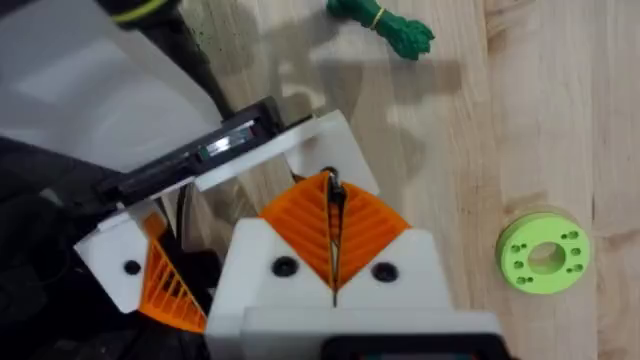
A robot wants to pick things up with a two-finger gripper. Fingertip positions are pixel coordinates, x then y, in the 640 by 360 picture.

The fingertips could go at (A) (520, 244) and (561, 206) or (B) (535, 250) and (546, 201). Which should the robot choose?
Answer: B

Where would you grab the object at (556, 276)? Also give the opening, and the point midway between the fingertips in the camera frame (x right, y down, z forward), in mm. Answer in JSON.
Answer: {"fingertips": [[540, 246], [579, 214]], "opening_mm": 50, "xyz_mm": [245, 59, 381]}

